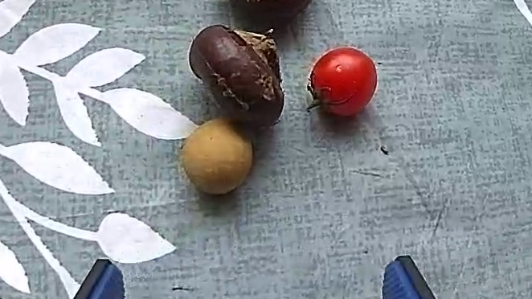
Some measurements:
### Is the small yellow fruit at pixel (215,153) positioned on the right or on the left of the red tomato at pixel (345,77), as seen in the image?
Left.

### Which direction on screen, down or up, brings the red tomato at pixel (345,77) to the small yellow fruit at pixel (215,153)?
Down.

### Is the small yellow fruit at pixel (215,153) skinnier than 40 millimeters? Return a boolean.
True

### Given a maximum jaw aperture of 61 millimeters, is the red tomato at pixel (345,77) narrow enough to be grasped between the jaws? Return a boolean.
True

